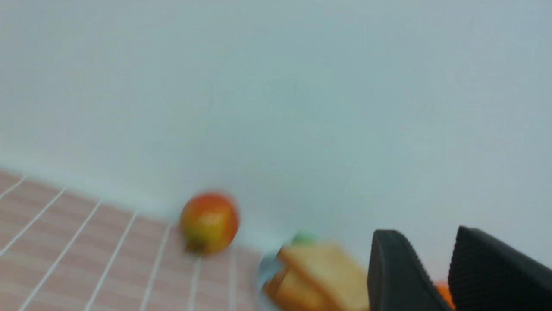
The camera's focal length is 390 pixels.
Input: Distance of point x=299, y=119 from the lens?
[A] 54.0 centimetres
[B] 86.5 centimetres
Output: A
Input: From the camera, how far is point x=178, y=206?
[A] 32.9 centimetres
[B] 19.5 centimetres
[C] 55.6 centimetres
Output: C
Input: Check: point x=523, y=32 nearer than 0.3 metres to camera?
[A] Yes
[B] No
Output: B
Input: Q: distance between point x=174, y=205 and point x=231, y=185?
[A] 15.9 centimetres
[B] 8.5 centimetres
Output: B
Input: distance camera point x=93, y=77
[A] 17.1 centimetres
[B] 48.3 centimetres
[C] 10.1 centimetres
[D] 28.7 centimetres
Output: B
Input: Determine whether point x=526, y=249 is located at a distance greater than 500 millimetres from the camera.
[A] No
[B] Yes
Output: B
